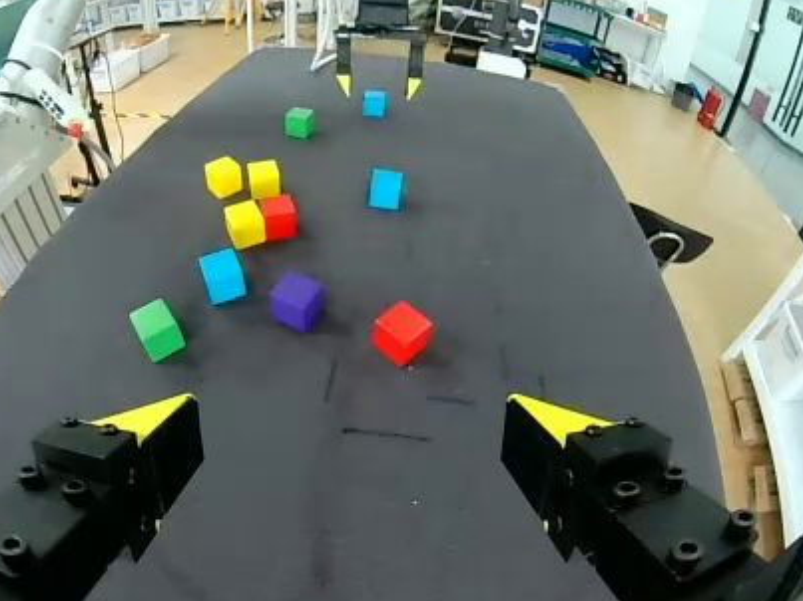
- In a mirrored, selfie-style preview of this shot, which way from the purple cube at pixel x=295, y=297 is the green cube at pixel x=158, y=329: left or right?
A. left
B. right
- B
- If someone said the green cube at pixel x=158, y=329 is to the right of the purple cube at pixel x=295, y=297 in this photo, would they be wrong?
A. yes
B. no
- A
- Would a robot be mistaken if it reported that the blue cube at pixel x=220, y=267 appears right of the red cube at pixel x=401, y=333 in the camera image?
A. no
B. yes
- B
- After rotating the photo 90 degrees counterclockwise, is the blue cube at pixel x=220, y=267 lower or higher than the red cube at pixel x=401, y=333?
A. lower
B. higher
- A
